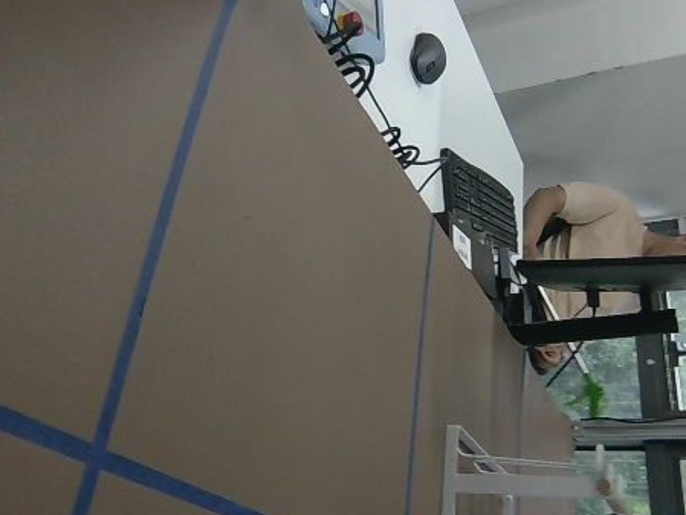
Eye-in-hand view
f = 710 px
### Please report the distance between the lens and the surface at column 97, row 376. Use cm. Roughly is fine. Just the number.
36

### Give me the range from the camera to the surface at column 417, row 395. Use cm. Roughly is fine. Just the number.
74

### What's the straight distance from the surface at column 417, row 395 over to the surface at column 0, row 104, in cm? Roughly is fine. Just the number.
52

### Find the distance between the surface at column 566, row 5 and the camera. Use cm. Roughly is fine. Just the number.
241

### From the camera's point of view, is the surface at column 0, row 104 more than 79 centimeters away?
No

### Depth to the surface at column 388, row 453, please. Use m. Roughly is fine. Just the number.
0.66

